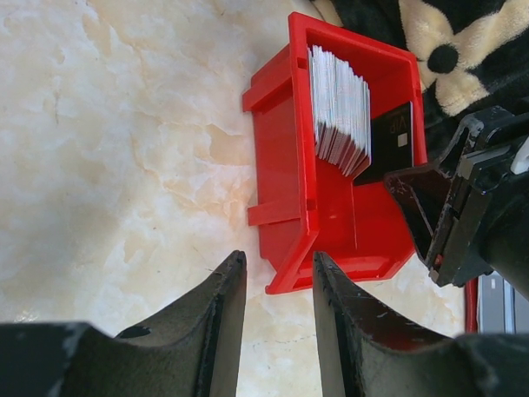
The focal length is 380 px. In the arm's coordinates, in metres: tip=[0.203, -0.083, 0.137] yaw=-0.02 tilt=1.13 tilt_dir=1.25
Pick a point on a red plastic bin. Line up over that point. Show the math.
Red plastic bin: at (315, 213)
Where the gripper would land: (177, 264)
Gap right in the picture ≈ 0.057 m
Gap up in the picture ≈ 0.030 m
Picture right, in the arm's axes = (cos(yaw), sin(yaw)) = (cos(-0.02), sin(-0.02)) = (1.000, -0.020)
Picture up, in the arm's axes = (-sin(yaw), cos(yaw)) = (0.020, 1.000)
Move = gap right · picture right + gap up · picture up = 0.057 · (1.000, -0.020) + 0.030 · (0.020, 1.000) = (0.058, 0.029) m
Target = tip + move = (0.203, -0.083) + (0.058, 0.029) = (0.261, -0.054) m
Distance to move = √(0.058² + 0.029²) = 0.065 m
Lined up before moving (within 0.02 m)? 0.065 ≥ 0.02, so no
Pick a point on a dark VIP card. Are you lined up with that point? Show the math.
Dark VIP card: at (392, 130)
Where the gripper would land: (177, 264)
Gap right in the picture ≈ 0.148 m
Gap up in the picture ≈ 0.107 m
Picture right, in the arm's axes = (cos(yaw), sin(yaw)) = (cos(-0.02), sin(-0.02)) = (1.000, -0.020)
Picture up, in the arm's axes = (-sin(yaw), cos(yaw)) = (0.020, 1.000)
Move = gap right · picture right + gap up · picture up = 0.148 · (1.000, -0.020) + 0.107 · (0.020, 1.000) = (0.150, 0.104) m
Target = tip + move = (0.203, -0.083) + (0.150, 0.104) = (0.353, 0.021) m
Distance to move = √(0.150² + 0.104²) = 0.183 m
Lined up (within 0.02 m)? 0.183 ≥ 0.02, so no
